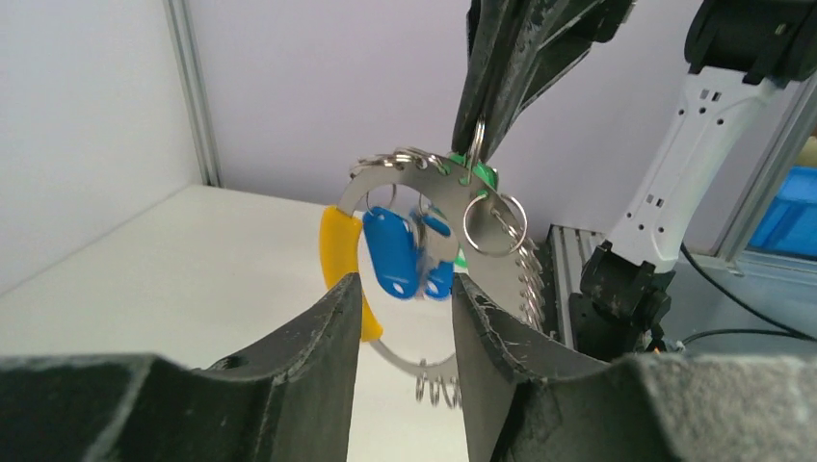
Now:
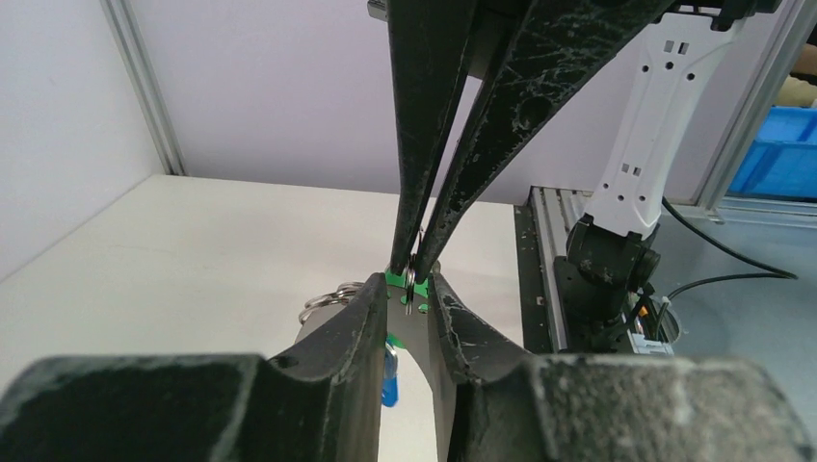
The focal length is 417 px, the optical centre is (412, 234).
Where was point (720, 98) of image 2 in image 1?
[742, 153]
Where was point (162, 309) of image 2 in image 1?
[189, 308]
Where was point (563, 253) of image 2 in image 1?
[578, 290]
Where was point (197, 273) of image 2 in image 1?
[225, 278]
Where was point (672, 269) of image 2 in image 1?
[688, 316]
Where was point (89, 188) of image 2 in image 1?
[133, 190]
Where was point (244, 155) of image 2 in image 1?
[278, 172]
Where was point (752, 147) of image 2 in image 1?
[775, 203]
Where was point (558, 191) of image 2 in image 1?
[577, 231]
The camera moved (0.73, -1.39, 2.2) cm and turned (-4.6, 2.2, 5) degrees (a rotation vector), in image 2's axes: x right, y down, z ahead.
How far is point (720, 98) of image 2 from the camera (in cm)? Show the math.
Same point in image 1: (742, 153)
Lens distortion: small
With the camera's turn undone = (742, 153) rotated by (4.6, -2.2, -5) degrees = (714, 93)
Shift in x = 714 − 720 = -6 px, too small to triangulate
Depth ≈ 63.5 cm
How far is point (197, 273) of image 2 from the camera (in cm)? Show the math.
Same point in image 1: (225, 278)
Lens distortion: small
With the camera's turn undone = (225, 278) rotated by (4.6, -2.2, -5) degrees = (210, 262)
Shift in x = 210 − 197 = 13 px
Pixels from centre = 210 − 412 = -202 px
Depth = (focal length × move right − pixels from centre × move ahead) / shift = (417 × 0.73 − (-202) × 2.2) / 13 = (304.41 − (-444.4)) / 13 = 748.81 / 13 = 57.6 cm
